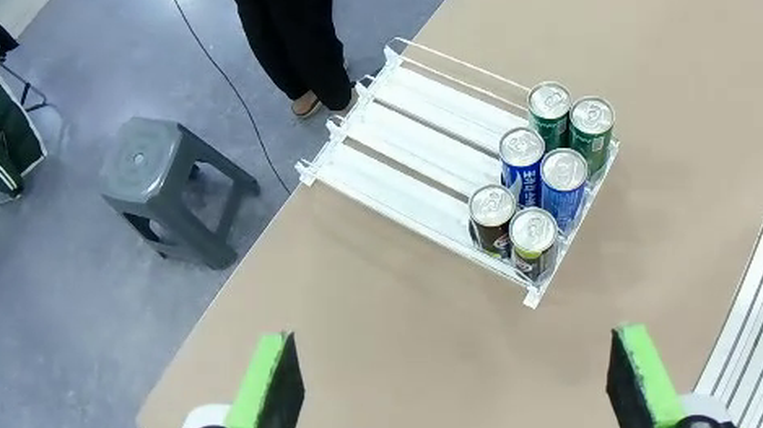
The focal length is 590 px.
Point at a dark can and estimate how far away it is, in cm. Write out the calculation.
Position in the image: (492, 205)
Edge pixels: (469, 222), (510, 222)
Apparent span = 510 - 469 = 41 px
Physical span ~ 4.5 cm
Distance = focal length * physical span / apparent span = 590 * 4.5 / 41 = 64.8 cm
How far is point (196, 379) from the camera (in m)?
0.699
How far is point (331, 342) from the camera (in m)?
0.708
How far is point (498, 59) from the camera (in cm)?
88.6
